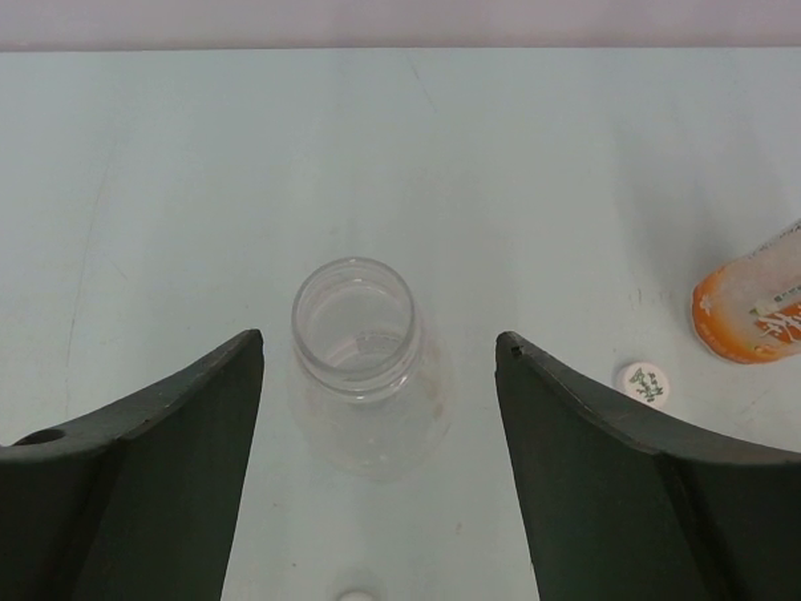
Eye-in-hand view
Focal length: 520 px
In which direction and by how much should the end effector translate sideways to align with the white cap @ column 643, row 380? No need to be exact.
0.17 m right
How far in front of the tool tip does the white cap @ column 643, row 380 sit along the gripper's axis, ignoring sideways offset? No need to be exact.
Approximately 0.08 m
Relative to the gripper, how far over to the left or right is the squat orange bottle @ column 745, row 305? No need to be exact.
0.21 m right
